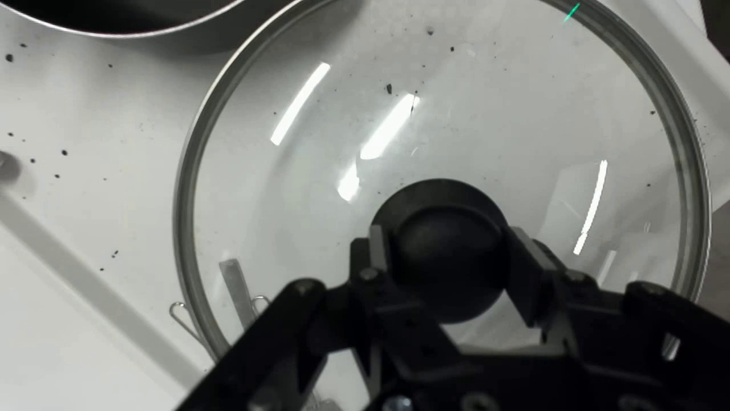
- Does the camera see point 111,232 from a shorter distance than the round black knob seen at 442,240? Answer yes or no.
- No
